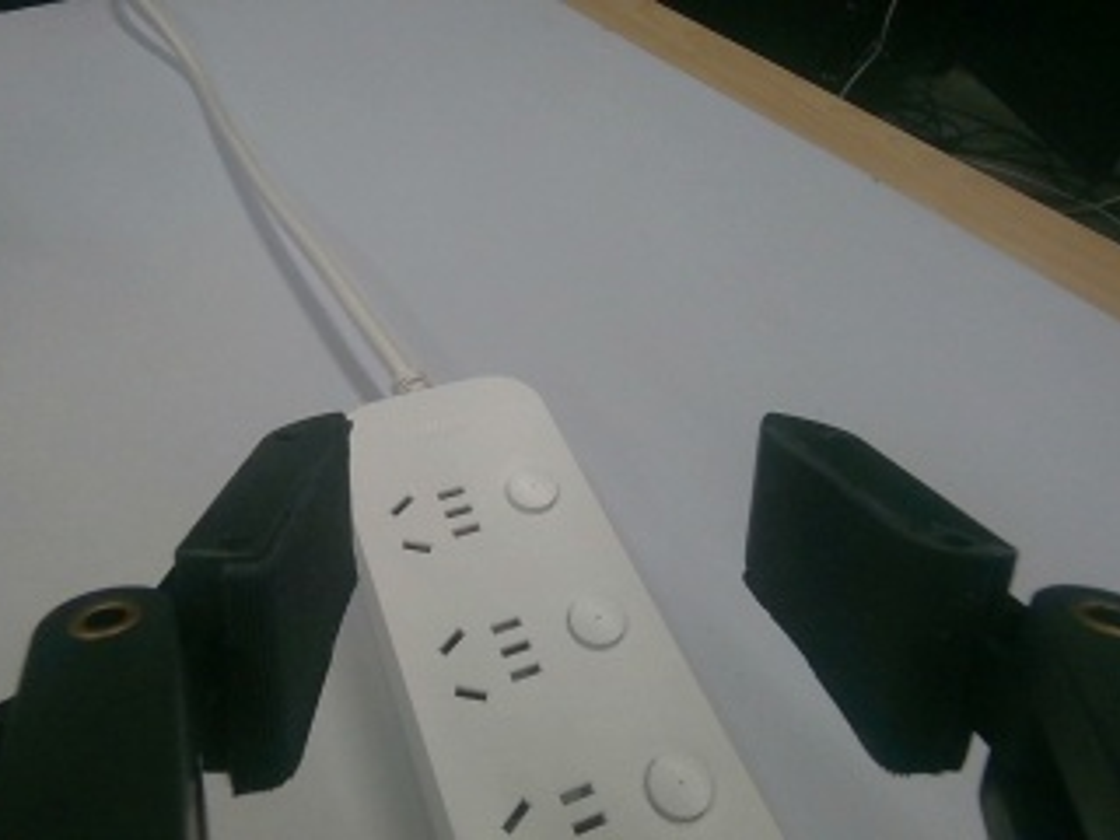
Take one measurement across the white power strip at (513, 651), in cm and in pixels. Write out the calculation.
Physical span ~ 6.8 cm
Edges: (404, 713), (639, 582)
Span in the image = sqrt((639 - 404)**2 + (713 - 582)**2) = 269 px
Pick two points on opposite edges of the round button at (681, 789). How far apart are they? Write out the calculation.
Physical span ~ 1.4 cm
Edges: (649, 789), (712, 789)
Span in the image = 712 - 649 = 63 px
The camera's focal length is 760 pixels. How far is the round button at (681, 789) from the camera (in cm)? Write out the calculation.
Distance from the camera = focal length * physical span / span in the image = 760 * 1.4 / 63 = 16.9 cm
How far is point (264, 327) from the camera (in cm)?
29.4
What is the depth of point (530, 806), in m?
0.164
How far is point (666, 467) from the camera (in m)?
0.264
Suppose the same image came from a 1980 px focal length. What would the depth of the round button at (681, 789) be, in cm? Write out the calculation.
Distance from the camera = focal length * physical span / span in the image = 1980 * 1.4 / 63 = 44.0 cm
